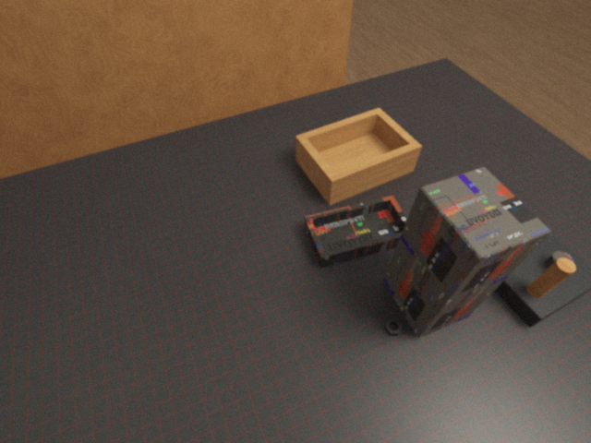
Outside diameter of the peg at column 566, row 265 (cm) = 1 cm
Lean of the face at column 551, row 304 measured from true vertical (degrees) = 90 deg
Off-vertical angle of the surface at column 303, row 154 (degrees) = 1 deg
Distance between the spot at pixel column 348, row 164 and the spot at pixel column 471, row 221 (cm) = 17 cm
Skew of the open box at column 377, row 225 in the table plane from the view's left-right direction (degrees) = 16 deg
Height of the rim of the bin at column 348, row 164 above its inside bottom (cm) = 2 cm
